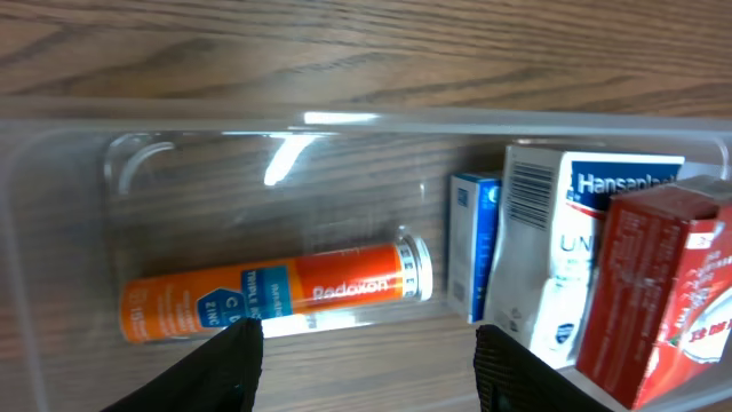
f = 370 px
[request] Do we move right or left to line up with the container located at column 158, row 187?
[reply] left
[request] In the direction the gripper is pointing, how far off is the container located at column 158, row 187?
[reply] 8.7 cm
